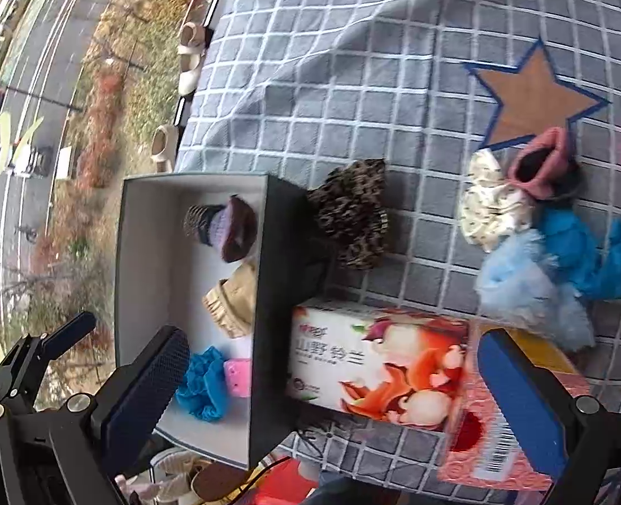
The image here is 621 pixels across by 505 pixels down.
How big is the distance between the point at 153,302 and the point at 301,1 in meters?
0.439

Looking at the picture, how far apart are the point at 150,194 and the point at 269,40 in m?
0.248

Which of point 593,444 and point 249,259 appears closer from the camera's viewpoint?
point 593,444

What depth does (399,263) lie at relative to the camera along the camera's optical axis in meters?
0.330

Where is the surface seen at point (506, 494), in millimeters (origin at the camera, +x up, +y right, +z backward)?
(-270, 206, -267)

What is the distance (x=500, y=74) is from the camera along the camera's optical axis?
28.0 centimetres

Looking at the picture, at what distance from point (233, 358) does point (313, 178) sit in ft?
0.766

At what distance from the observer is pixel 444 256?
311 millimetres

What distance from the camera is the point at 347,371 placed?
0.929 ft

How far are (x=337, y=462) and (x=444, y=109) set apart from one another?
0.401 m

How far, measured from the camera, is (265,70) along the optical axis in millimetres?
389

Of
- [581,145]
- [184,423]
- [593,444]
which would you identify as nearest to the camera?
[593,444]

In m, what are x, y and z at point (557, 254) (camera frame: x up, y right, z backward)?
(-0.005, 0.193, -0.225)

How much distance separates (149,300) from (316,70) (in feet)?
1.138

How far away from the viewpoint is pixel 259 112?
0.386 meters

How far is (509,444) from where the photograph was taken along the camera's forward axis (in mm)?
154

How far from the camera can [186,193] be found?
43.7 centimetres

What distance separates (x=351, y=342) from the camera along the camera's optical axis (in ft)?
0.928

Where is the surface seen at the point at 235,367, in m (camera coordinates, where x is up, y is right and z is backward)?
(-0.134, -0.088, -0.384)

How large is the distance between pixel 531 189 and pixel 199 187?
1.140 ft

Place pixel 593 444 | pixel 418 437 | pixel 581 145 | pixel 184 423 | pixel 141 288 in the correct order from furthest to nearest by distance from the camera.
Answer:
pixel 141 288 > pixel 184 423 > pixel 418 437 > pixel 581 145 > pixel 593 444

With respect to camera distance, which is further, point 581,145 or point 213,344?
point 213,344
